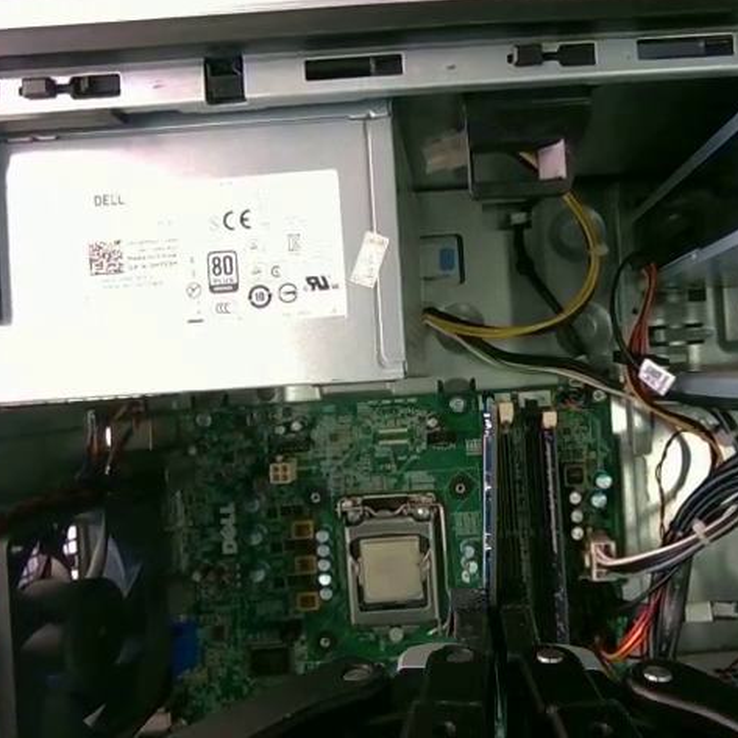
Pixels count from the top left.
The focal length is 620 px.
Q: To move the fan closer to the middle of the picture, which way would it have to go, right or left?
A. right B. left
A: A.
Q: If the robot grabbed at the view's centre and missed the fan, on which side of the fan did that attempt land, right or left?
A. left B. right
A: B.
